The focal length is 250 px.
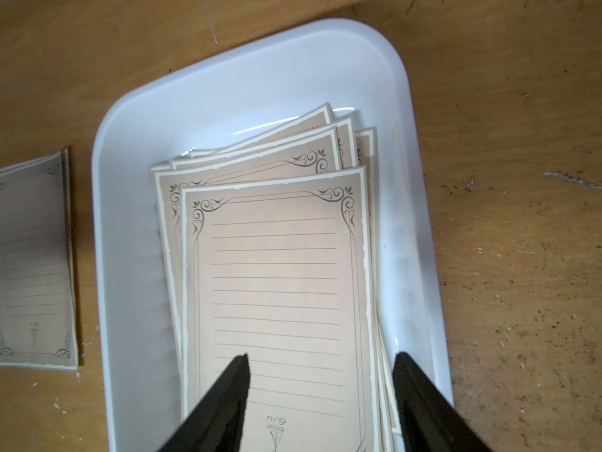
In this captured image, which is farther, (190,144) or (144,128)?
(190,144)

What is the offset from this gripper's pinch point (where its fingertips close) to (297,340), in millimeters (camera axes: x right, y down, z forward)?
(-9, 44, 128)

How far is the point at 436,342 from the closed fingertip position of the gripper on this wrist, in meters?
0.07

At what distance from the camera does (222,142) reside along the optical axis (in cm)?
25.1

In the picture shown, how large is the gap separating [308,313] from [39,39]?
490mm

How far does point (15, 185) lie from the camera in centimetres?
37.3

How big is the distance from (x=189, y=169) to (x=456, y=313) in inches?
10.36

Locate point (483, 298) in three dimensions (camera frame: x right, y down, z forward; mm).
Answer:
(133, 49, 178)

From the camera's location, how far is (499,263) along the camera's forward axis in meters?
0.17

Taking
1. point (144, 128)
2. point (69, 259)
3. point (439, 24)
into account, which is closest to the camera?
point (439, 24)

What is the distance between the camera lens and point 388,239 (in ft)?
0.63

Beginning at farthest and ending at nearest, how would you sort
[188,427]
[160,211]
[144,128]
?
1. [160,211]
2. [144,128]
3. [188,427]

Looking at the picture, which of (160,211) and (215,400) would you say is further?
(160,211)

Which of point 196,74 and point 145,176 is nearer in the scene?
point 196,74

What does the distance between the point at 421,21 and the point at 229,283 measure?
264 mm

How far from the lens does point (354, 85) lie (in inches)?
7.09

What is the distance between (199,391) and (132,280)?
0.12 meters

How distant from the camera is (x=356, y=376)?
0.671 ft

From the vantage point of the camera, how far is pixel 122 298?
0.22 meters

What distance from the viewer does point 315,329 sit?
21.7 cm

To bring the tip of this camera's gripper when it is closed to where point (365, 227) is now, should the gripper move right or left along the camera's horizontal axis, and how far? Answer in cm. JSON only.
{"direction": "right", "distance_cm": 4.5}

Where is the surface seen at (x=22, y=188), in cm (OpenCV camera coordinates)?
(-38.3, -4.7, 36.8)

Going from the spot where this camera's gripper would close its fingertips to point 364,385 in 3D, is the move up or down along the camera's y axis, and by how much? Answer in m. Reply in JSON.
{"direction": "down", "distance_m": 0.070}

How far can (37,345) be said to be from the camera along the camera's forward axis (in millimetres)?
356

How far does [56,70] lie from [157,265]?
1.010 feet

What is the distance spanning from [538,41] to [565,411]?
0.779 feet

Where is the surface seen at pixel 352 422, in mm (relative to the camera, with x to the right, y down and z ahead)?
(43, 150, 206)
